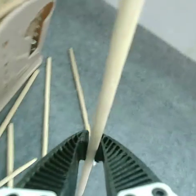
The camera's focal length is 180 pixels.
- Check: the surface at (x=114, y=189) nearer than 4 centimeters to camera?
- Nope
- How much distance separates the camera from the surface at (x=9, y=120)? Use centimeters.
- 25 centimeters
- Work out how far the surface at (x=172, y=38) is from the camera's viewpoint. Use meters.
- 0.41 meters
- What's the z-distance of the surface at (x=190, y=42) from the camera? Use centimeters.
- 41 centimeters
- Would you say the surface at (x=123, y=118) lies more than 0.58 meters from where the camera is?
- Nope
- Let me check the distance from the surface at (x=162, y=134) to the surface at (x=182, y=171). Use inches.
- 3 inches
